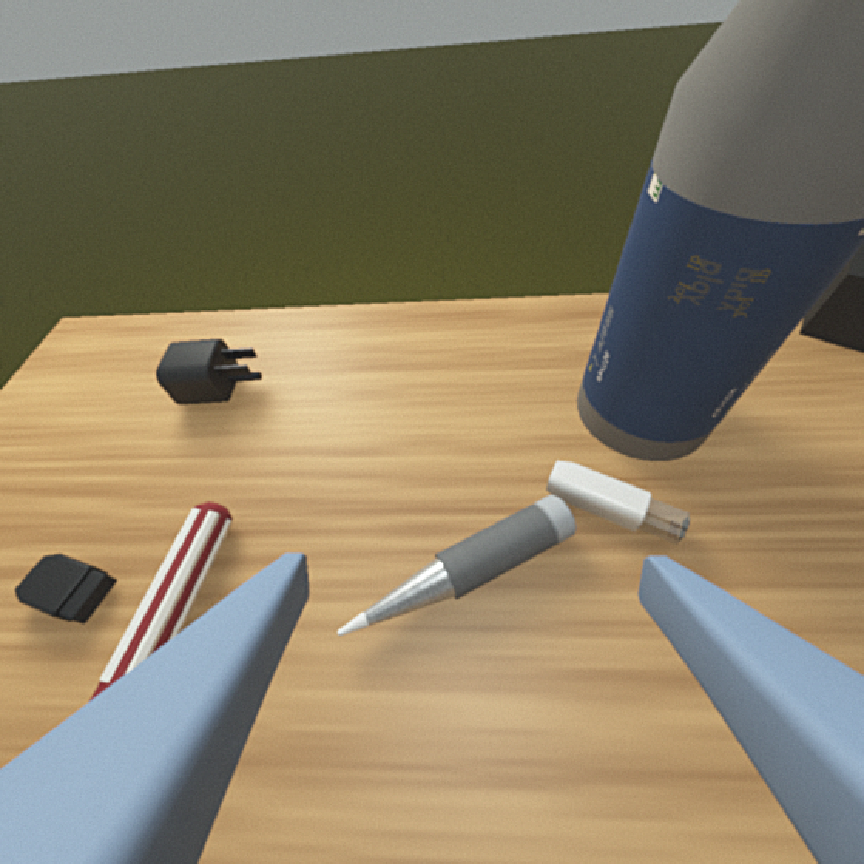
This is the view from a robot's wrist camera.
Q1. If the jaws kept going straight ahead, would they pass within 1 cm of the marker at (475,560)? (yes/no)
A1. no

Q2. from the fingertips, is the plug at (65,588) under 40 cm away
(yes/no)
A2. yes

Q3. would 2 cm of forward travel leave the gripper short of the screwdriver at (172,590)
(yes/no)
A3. yes

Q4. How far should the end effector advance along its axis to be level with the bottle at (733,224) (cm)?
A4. Around 3.7 cm to go.

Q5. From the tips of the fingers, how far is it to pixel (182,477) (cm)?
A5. About 16.7 cm from pixel (182,477).

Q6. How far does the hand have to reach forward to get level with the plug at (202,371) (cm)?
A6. I'd say 12.5 cm.

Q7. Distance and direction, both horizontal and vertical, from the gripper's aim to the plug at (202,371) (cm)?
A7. You'd go 12.4 cm to the left and 2.8 cm up.

